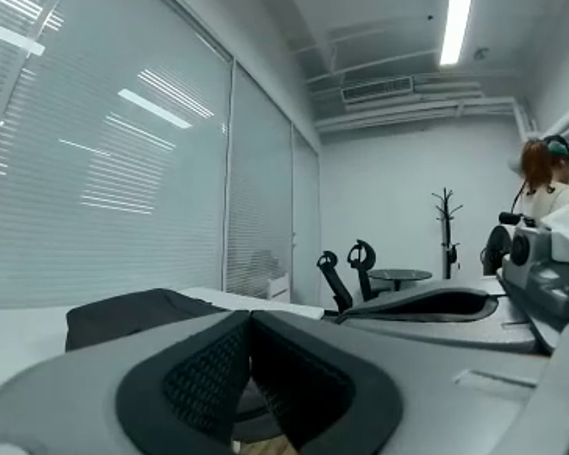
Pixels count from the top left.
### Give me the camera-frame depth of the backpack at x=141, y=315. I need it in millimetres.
The depth is 441 mm.

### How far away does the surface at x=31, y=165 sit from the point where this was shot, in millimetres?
Close to 430 mm.

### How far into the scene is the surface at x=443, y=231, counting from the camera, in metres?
Looks like 2.992 m.

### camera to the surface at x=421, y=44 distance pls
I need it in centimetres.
Roughly 238.2 cm.

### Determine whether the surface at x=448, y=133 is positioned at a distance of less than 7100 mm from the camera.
yes

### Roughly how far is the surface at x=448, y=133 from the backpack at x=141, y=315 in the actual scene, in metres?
Roughly 4.109 m.

